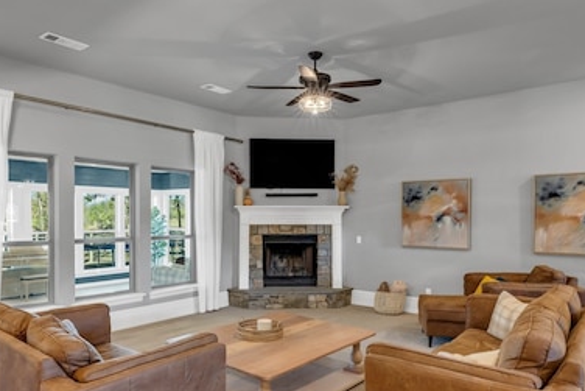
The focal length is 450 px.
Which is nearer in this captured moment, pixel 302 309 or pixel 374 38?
pixel 374 38

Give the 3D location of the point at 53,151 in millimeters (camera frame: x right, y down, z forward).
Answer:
(-2712, -475, 5037)

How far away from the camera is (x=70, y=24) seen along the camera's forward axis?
13.0 feet

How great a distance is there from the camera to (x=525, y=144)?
5972 millimetres

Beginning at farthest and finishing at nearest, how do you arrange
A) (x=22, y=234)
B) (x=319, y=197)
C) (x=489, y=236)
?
1. (x=319, y=197)
2. (x=489, y=236)
3. (x=22, y=234)

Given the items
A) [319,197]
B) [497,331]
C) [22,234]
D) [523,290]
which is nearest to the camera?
[497,331]

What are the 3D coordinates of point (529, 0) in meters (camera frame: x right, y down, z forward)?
(1.82, -1.48, 3.67)

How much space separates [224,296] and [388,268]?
262 cm

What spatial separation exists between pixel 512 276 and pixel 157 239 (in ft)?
15.6

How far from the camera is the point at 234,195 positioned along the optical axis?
724 cm

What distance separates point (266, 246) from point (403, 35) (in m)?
4.17

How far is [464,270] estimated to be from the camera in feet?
20.7

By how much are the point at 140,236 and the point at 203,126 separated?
1925 millimetres

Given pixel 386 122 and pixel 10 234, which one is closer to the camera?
pixel 10 234

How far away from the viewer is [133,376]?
2035 mm

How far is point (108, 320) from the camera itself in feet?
11.7

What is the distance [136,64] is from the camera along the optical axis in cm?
499

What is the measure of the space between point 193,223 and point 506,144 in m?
4.55

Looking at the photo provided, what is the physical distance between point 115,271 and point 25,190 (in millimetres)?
1776

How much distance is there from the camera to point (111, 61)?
4.89 meters

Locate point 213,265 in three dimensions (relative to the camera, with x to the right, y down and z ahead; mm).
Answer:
(-1201, 1083, 6663)

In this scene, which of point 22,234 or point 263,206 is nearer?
point 22,234

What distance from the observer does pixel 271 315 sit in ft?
15.1
